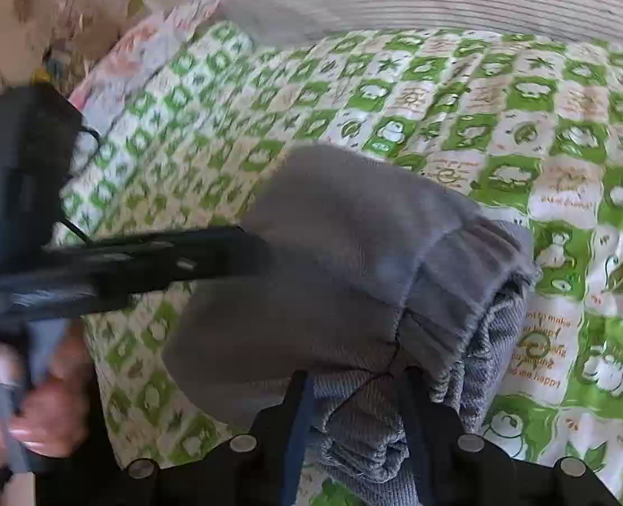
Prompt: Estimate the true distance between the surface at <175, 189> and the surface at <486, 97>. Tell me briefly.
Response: Somewhere around 13.9 inches.

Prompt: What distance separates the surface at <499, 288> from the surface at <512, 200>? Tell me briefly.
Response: Just about 3.4 inches.

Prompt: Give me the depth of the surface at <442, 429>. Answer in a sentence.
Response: It's about 3.0 inches away.

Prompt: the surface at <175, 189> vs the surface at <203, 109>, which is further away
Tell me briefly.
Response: The surface at <203, 109>.

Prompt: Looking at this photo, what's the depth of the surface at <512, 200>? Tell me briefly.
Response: About 6.5 inches.

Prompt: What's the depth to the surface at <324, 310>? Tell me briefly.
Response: About 5.1 inches from the camera.

